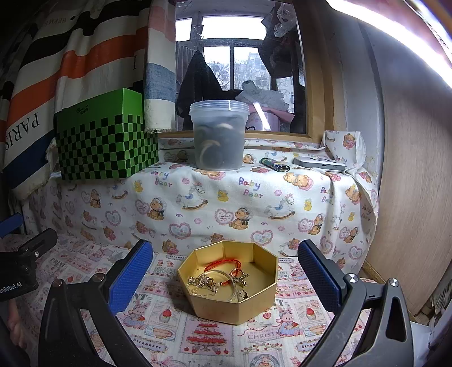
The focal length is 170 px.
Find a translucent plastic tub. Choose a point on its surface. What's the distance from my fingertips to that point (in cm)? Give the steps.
Where the fingertips would meet: pixel (227, 238), depth ≈ 12.9 cm
Translucent plastic tub: pixel (219, 121), depth ≈ 23.6 cm
Forward = object depth − fingertip depth = 23.6 − 12.9 = 10.7 cm
Right of the fingertips ≈ -1.1 cm
Down from the fingertips ≈ -13.5 cm
Distance = √(forward² + right² + down²) = √(10.7² + (-1.1)² + (-13.5)²) = 17.3 cm
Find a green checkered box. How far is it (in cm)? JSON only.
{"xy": [102, 140], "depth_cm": 20.2}
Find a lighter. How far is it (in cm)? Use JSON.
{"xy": [278, 166], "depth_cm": 25.6}
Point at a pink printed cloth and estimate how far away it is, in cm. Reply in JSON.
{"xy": [159, 320], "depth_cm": 14.7}
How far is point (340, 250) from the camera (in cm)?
27.8
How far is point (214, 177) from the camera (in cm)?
24.1
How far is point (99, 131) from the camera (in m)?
0.20
